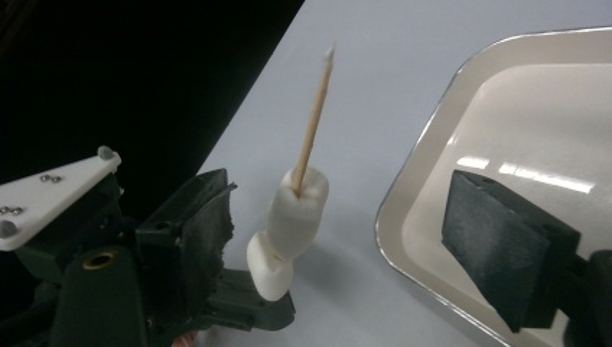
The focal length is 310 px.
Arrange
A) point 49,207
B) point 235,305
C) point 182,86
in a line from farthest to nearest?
point 182,86
point 235,305
point 49,207

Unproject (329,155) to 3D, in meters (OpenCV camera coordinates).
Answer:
(0.021, -0.015, 0.275)

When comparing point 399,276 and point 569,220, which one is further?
point 399,276

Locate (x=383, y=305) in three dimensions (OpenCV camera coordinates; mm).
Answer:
(45, 77, 181)

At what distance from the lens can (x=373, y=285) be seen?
19.2cm

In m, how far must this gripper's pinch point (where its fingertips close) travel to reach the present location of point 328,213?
0.136

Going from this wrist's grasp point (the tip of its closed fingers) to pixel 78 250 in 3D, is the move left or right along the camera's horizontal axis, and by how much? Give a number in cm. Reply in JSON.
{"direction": "left", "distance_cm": 11.5}

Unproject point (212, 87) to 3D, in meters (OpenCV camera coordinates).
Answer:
(-0.303, -0.280, 1.024)

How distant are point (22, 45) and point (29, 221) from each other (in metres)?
0.946

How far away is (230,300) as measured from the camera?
160 millimetres

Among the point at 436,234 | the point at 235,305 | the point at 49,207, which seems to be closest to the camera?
the point at 49,207

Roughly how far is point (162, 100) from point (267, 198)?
2.643ft

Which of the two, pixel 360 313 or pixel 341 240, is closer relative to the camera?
pixel 360 313

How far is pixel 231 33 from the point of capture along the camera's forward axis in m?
1.009

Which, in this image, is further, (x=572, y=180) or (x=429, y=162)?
(x=429, y=162)

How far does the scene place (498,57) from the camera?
0.616 feet

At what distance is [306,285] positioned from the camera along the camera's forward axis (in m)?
0.227

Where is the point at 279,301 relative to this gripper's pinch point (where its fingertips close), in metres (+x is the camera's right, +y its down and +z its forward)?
(-0.022, 0.056, 0.041)

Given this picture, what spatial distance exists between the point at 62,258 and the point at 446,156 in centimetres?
20.8

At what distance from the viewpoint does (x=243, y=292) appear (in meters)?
0.166

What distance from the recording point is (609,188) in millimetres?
135

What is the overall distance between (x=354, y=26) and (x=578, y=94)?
23.9 centimetres

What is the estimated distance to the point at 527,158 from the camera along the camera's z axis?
0.162 m

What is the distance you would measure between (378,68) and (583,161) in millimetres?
176

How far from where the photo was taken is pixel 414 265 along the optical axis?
17.4 cm

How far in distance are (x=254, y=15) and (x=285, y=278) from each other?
3.508 ft

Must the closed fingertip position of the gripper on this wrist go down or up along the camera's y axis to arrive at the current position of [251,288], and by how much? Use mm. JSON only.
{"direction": "down", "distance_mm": 56}
